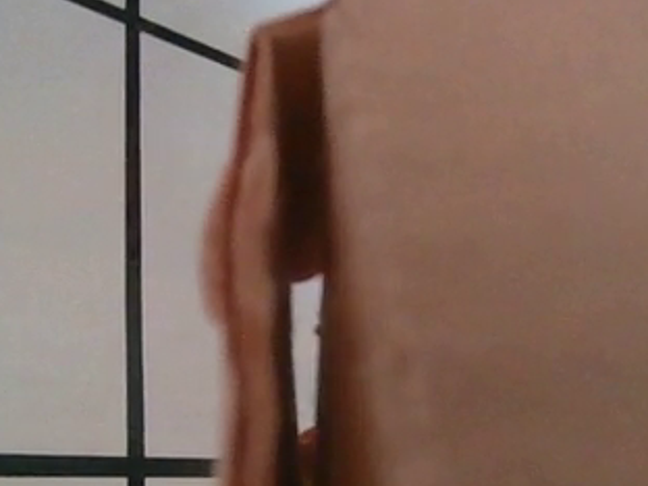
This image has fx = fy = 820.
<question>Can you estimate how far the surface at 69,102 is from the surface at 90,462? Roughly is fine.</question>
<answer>73 mm.</answer>
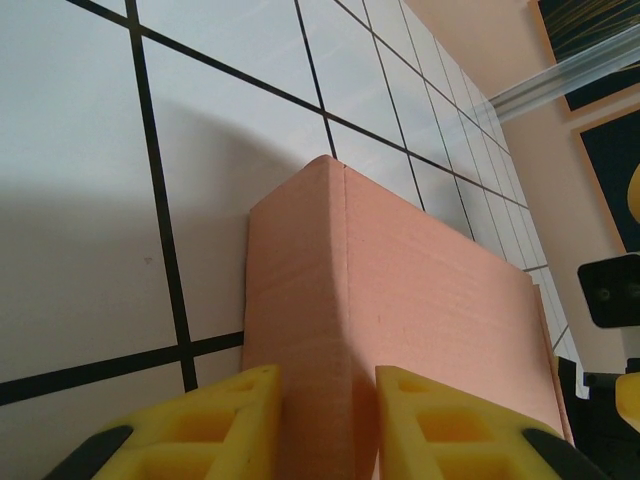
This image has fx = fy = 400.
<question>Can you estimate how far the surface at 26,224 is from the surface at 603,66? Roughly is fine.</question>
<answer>842 mm.</answer>
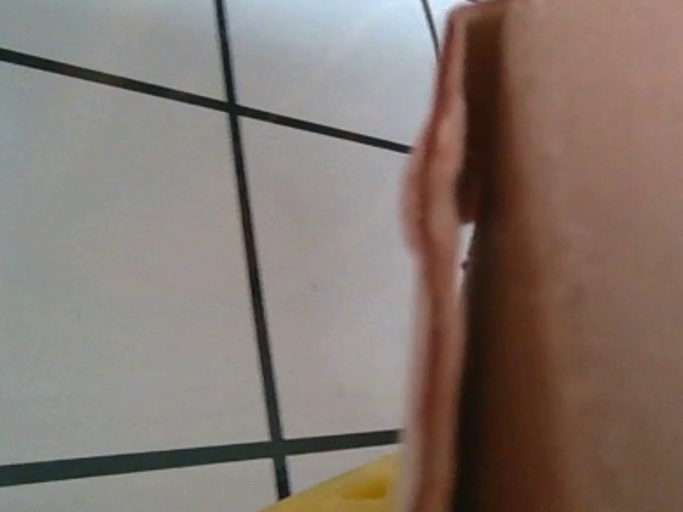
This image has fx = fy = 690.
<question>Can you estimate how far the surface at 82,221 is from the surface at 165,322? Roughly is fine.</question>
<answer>30 mm.</answer>
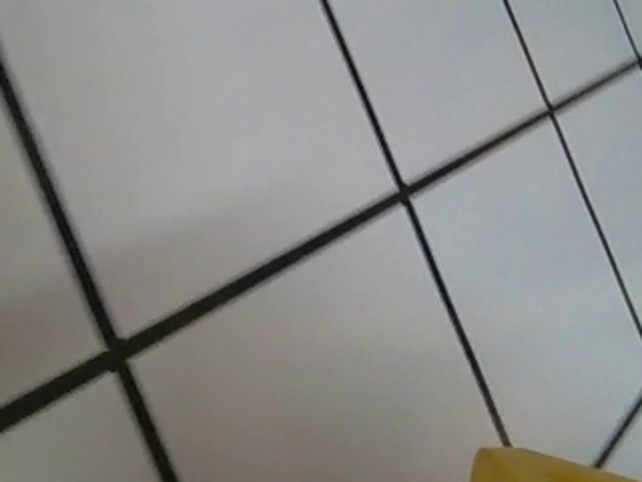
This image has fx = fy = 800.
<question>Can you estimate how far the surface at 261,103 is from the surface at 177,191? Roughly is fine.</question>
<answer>36 mm.</answer>
